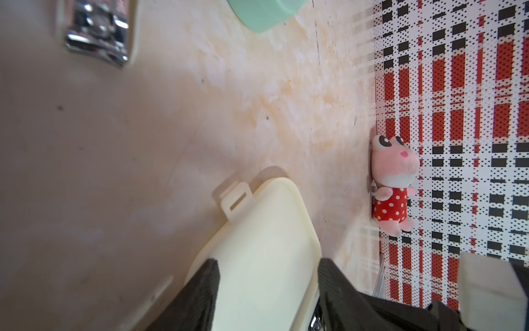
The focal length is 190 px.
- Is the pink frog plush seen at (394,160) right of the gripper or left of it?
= right
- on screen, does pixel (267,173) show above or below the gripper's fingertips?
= Above.
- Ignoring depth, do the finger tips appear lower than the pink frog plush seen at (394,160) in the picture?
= Yes.
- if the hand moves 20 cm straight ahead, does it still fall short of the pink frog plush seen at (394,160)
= Yes.
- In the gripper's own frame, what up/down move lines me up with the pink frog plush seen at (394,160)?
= 7.8 cm down.
